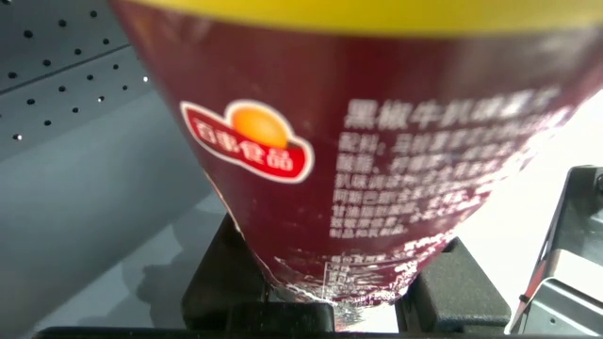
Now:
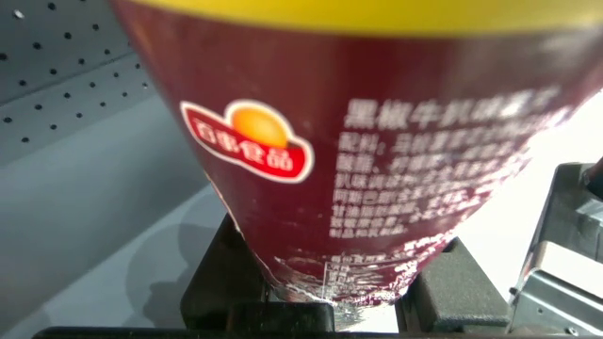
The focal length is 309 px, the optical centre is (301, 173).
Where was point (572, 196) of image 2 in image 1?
[586, 202]
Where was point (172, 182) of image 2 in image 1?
[176, 185]
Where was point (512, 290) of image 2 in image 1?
[521, 297]
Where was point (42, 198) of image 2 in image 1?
[36, 201]
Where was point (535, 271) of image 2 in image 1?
[548, 280]
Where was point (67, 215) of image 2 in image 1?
[63, 220]
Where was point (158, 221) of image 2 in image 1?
[162, 228]
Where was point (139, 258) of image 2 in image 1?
[142, 269]
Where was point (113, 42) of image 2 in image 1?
[113, 31]
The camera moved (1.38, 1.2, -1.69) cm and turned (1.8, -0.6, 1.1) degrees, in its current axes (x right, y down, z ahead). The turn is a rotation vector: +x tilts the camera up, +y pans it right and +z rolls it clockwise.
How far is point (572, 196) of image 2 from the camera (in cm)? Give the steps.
In image 1: (586, 202)
Lens distortion: small
Corrected for the turn = (586, 202) rotated by (-1.8, 0.6, -1.1) degrees = (594, 207)
Disparity in x = 594 - 572 = 22 px
Pixels from centre = 594 - 301 = 293 px
Depth = (focal length · move right - pixels from centre · move ahead) / disparity = (309 · 1.38 - 293 · (-1.69)) / 22 = (426.42 - (-495.17)) / 22 = 921.59 / 22 = 41.9 cm
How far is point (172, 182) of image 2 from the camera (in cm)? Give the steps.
In image 1: (176, 185)
Lens distortion: small
Corrected for the turn = (176, 185) rotated by (-1.8, 0.6, -1.1) degrees = (180, 197)
Disparity in y = 197 - 182 = 15 px
Pixels from centre = 197 - 173 = 24 px
Depth = (focal length · move down - pixels from centre · move ahead) / disparity = (309 · 1.2 - 24 · (-1.69)) / 15 = (370.8 - (-40.56)) / 15 = 411.36 / 15 = 27.4 cm
